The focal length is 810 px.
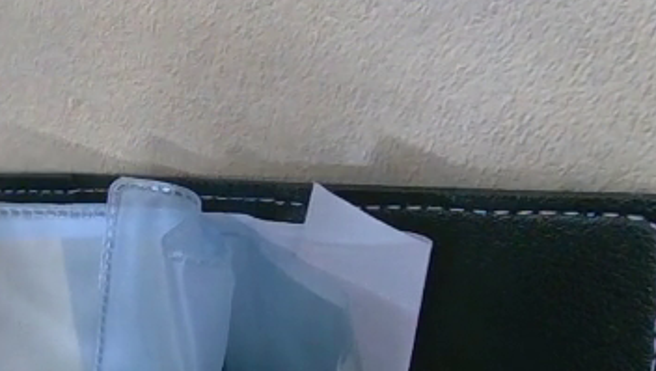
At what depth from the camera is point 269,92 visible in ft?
0.428

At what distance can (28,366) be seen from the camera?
5.49 inches

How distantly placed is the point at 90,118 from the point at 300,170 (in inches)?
1.65

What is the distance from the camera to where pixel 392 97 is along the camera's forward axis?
123 mm

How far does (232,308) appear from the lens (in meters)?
0.129

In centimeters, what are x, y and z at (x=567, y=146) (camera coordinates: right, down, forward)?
(3.2, -0.5, 11.6)

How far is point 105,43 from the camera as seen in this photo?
140 mm

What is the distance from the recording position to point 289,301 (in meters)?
0.124

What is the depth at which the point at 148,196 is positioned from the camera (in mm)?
132

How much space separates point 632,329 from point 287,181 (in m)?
0.055

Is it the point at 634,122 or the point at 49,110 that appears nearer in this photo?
the point at 634,122

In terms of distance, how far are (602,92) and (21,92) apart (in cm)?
10.0

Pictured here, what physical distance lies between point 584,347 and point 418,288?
2.4 cm

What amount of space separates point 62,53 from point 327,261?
63 mm

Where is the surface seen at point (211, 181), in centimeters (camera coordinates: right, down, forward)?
(-2.0, -0.1, 13.7)

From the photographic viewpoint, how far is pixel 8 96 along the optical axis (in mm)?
151

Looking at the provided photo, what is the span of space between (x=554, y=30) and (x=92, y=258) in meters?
0.080

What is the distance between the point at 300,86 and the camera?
128 millimetres

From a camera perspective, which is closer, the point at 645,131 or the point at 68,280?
the point at 645,131

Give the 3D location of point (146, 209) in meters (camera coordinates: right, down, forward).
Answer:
(-0.030, 0.004, 0.131)

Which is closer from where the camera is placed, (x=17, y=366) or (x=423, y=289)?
(x=423, y=289)
